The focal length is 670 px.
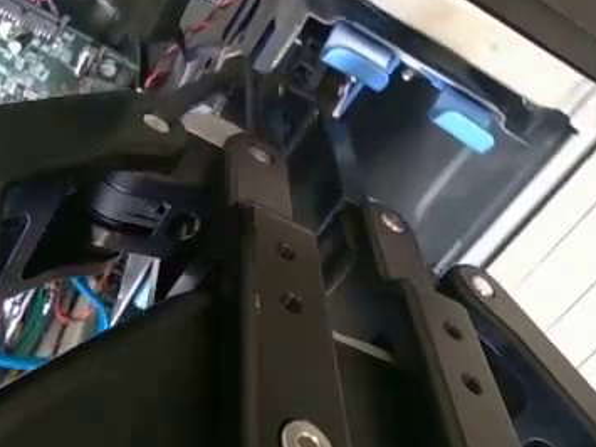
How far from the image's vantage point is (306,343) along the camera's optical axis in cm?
8.1

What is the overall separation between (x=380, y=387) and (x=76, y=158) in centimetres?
5.2

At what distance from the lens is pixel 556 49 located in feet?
0.477

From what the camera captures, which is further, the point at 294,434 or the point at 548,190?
the point at 548,190

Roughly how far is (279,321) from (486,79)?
108mm

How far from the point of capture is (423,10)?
0.139 metres

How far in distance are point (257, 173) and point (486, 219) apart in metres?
0.085

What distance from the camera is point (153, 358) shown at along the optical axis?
78 mm

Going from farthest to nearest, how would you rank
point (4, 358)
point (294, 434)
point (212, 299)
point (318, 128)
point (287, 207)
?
point (4, 358)
point (318, 128)
point (287, 207)
point (212, 299)
point (294, 434)

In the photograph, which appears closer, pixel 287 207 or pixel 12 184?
pixel 12 184

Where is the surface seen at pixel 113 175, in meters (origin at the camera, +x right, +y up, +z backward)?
(-0.028, 0.007, -0.099)

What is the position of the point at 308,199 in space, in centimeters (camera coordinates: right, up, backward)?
(0.2, 0.5, -13.9)

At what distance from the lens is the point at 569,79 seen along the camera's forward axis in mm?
150

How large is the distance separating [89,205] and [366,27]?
0.274 ft

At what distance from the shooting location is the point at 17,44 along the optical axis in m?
0.283

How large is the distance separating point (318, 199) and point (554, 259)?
0.292m

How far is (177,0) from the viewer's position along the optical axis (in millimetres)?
93

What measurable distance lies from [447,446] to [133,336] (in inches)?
1.50

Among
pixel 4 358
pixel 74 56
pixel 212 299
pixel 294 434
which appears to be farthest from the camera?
pixel 74 56

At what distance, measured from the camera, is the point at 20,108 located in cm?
9.3

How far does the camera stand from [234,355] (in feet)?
0.252

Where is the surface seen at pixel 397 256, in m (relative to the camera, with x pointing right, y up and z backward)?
(0.017, -0.005, -0.119)

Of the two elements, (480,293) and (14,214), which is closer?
(14,214)
